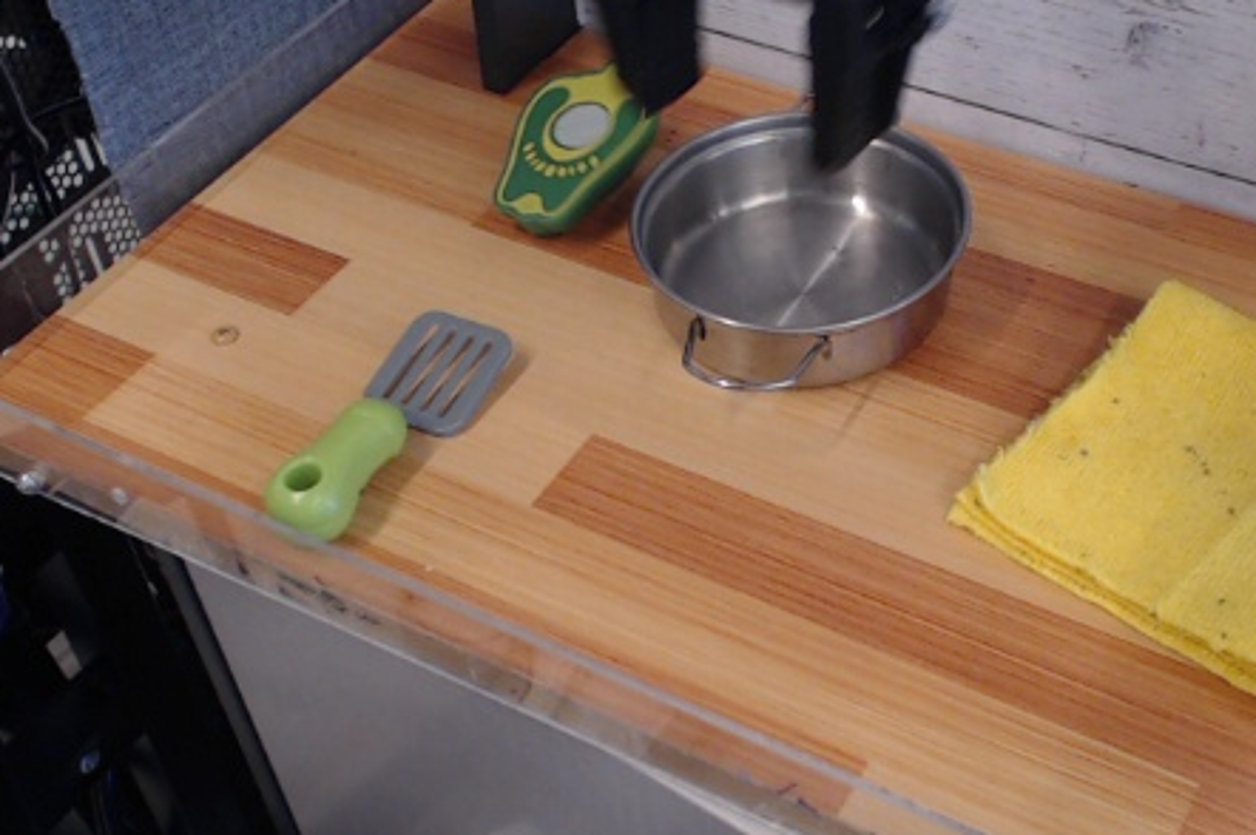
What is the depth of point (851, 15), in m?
0.38
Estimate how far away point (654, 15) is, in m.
0.42
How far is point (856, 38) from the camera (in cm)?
37.9
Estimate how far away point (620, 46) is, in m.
0.42
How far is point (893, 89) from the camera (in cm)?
41.3
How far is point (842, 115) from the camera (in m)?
0.40
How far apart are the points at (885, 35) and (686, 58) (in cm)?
7.4
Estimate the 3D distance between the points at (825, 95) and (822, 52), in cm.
1.1
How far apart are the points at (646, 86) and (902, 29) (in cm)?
7.7
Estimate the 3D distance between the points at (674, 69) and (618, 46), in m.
0.02
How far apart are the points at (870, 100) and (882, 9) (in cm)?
3.4
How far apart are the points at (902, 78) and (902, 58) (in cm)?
0.5
